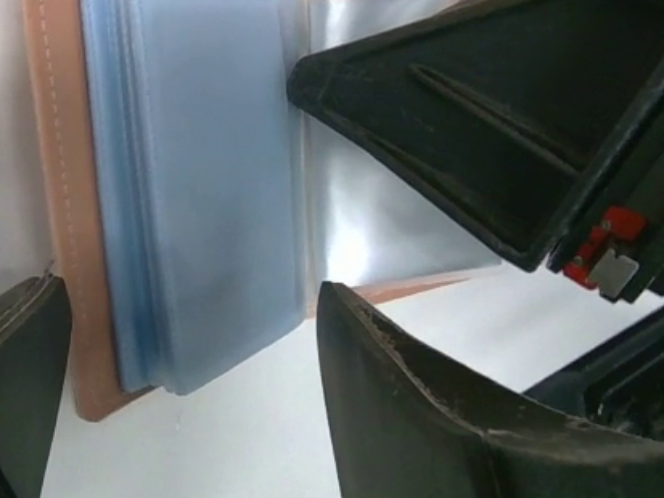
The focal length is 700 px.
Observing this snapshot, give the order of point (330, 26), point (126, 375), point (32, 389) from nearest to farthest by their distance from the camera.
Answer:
point (32, 389) < point (126, 375) < point (330, 26)

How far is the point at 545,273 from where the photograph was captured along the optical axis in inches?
12.36

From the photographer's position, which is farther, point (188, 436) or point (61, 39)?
point (188, 436)

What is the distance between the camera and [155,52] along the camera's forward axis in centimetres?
14.9

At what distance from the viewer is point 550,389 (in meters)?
0.331

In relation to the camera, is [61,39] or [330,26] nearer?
[61,39]

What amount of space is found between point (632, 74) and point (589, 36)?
12mm

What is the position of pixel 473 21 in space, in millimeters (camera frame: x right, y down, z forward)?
(31, -51, 161)

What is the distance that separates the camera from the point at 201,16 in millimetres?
158

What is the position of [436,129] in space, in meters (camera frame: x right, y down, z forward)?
(0.024, -0.029, 0.172)

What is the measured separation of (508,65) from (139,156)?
8.5 centimetres

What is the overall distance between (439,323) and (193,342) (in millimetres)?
126

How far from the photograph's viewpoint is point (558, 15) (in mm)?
153

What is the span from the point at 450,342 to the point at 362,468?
17.8cm

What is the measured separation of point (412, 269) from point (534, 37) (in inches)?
3.80

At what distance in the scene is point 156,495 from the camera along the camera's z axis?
201 mm

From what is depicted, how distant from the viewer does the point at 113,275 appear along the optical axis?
0.515 ft

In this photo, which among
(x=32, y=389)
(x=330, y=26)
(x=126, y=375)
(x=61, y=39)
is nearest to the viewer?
(x=32, y=389)

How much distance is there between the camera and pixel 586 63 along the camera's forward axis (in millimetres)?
153

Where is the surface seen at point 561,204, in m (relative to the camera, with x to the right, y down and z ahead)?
(0.046, -0.009, 0.153)

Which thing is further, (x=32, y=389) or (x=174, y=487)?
(x=174, y=487)

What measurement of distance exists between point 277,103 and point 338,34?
0.106ft

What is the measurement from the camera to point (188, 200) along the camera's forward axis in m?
0.164
